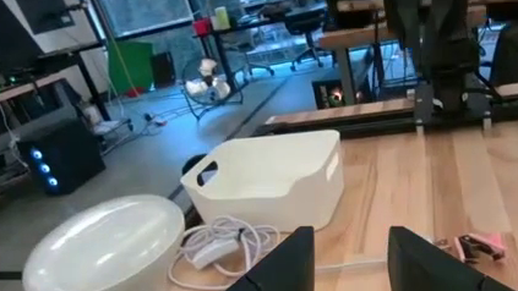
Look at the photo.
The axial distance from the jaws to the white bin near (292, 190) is 0.327 meters.
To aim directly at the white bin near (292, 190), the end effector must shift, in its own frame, down.
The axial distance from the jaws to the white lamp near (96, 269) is 0.088 meters.
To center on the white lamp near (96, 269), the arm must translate left.
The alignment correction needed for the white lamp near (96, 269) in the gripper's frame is 0.131 meters left and 0.067 meters down.
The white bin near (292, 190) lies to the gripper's left.
